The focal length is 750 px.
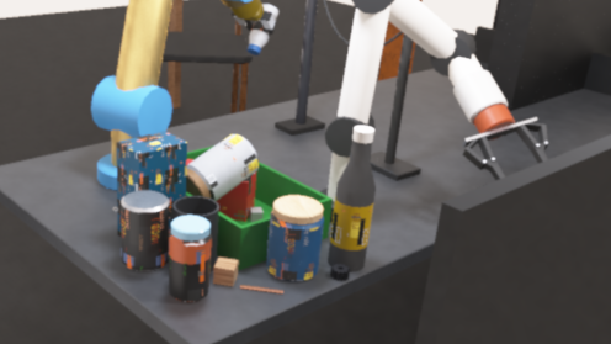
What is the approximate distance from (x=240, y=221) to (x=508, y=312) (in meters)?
0.648

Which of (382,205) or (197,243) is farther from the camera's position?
(382,205)

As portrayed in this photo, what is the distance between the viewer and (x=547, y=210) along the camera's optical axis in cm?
74.3

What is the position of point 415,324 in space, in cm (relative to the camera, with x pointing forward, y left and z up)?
(220.1, -31.7, -44.2)

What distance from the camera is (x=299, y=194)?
1.327 m

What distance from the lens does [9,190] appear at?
135.9cm

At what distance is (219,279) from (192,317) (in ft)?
0.321

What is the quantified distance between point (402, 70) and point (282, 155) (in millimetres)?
312

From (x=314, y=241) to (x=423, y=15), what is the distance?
0.432 meters

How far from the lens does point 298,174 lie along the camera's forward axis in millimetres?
1557

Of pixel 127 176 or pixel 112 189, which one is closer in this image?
pixel 127 176

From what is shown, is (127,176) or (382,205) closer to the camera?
(127,176)

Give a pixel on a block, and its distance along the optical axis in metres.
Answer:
(226, 271), 1.120 metres

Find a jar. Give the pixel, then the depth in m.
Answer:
(295,238), 1.125 m

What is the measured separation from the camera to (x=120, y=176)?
1192 millimetres

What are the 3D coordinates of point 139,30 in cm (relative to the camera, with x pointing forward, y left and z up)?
(134.4, 30.0, 25.7)

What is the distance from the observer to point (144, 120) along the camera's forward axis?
53.35 inches

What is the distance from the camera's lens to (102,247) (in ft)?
3.935

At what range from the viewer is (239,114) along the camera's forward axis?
1.881m
